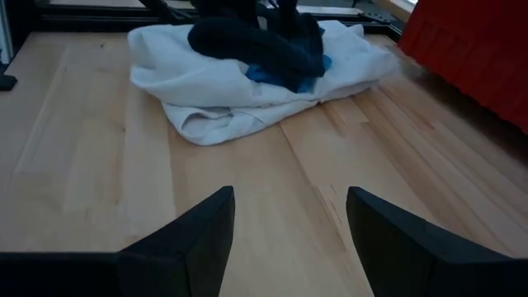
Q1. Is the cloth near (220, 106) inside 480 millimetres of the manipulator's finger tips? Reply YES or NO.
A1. YES

